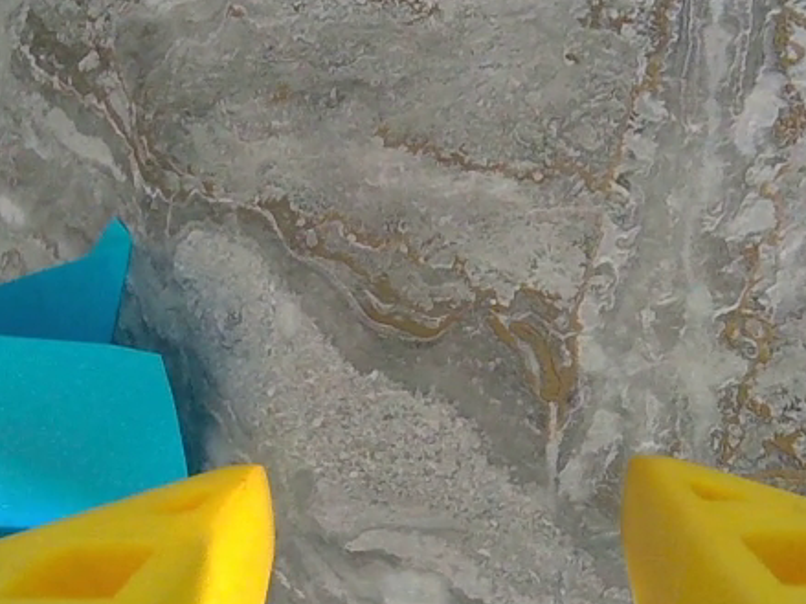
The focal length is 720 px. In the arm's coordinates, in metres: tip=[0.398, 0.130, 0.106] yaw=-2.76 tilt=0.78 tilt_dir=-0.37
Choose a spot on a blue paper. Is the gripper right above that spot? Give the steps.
Blue paper: pixel (55, 425)
Spot straight below the gripper: (672, 393)
Error right in the picture ≈ -0.200 m
Error up in the picture ≈ -0.021 m
Picture right, in the arm's axes = (cos(yaw), sin(yaw)) = (cos(-2.76), sin(-2.76)) = (-0.928, -0.372)
Picture up, in the arm's axes = (-sin(yaw), cos(yaw)) = (0.372, -0.928)
Move = error right * picture right + error up * picture up = -0.200 * (-0.928, -0.372) + (-0.021) * (0.372, -0.928) = (0.178, 0.094) m
New position = tip + move = (0.398, 0.130) + (0.178, 0.094) = (0.576, 0.224) m
Length of the move = sqrt(0.178^2 + 0.094^2) = 0.201 m
Lined up (within 0.02 m)? 0.201 >= 0.02, so no
